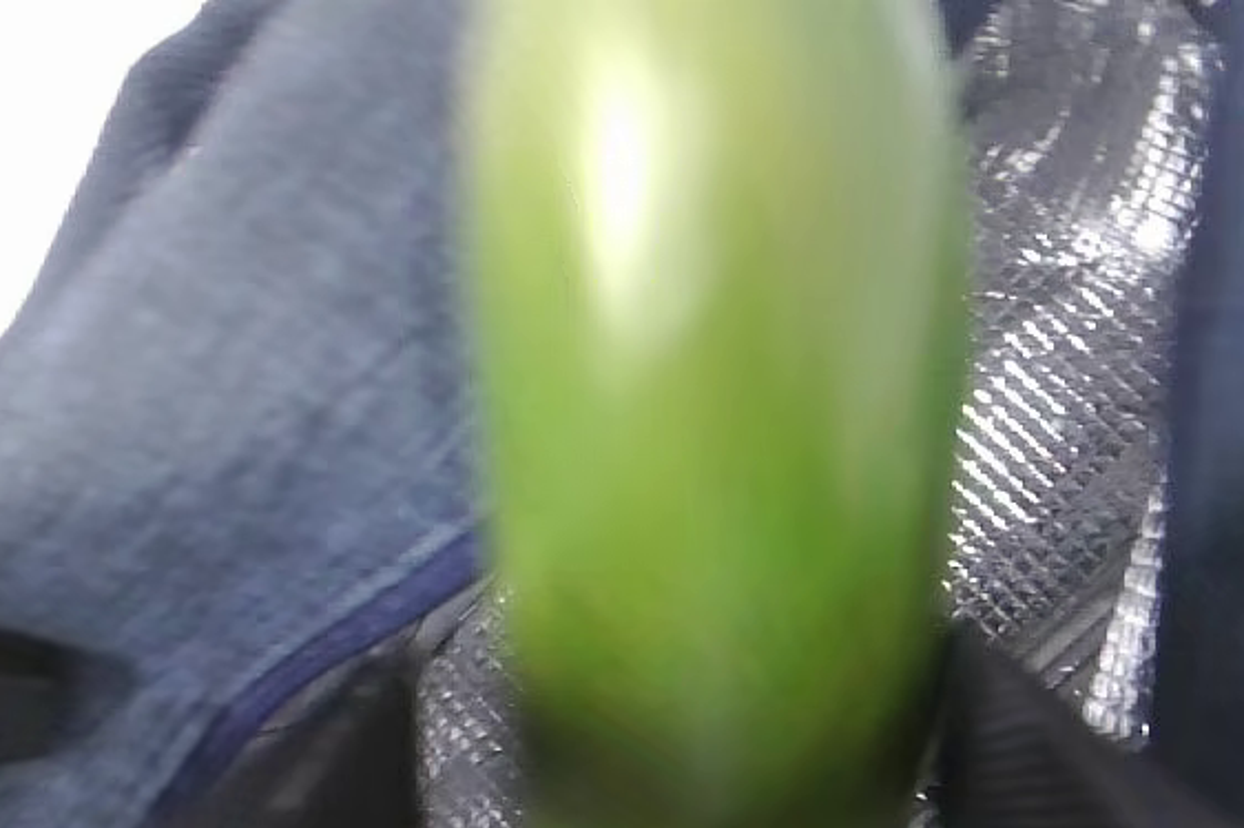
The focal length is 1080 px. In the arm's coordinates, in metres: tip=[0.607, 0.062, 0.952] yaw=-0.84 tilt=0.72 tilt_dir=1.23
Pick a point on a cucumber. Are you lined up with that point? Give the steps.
Cucumber: pixel (716, 510)
Where the gripper would land if it went straight down: (676, 719)
Gap right in the image ≈ 0.018 m
Gap up in the image ≈ 0.016 m
Image right, in the arm's axes = (cos(yaw), sin(yaw)) = (cos(-0.84), sin(-0.84)) = (0.667, -0.745)
Image up, in the arm's axes = (-sin(yaw), cos(yaw)) = (0.745, 0.667)
Move = gap right · image right + gap up · image up = 0.018 · (0.667, -0.745) + 0.016 · (0.745, 0.667) = (0.024, -0.003) m
Goal = tip + move = (0.607, 0.062) + (0.024, -0.003) = (0.631, 0.059) m
Length of the move = √(0.024² + (-0.003)²) = 0.024 m
Lined up (within 0.02 m)? 0.024 ≥ 0.02, so no
